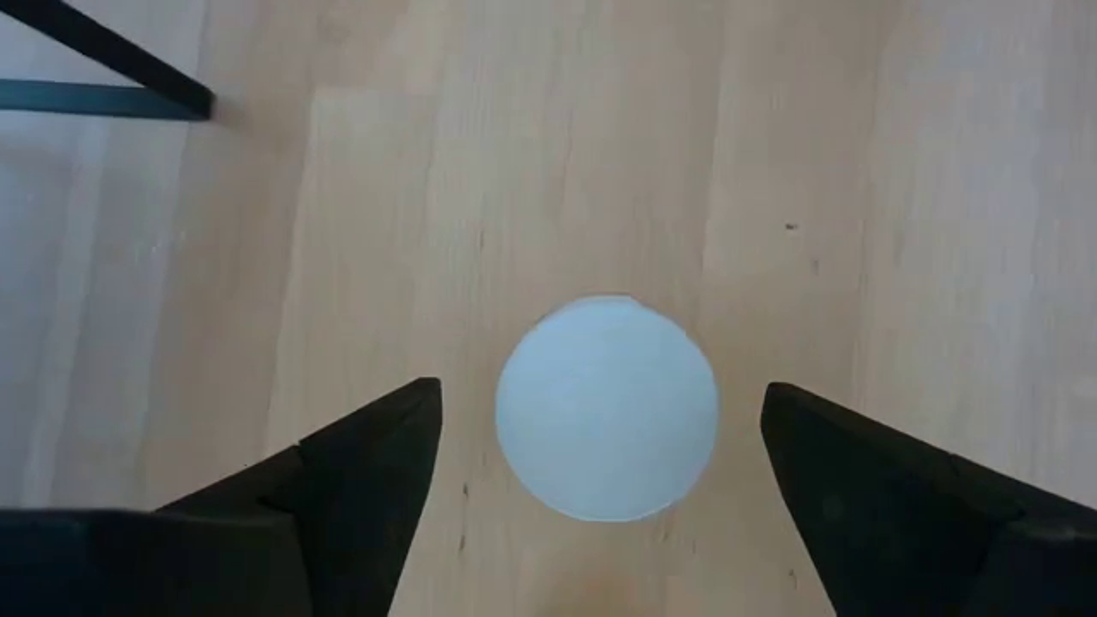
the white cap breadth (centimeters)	4.5
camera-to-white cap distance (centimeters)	11.2
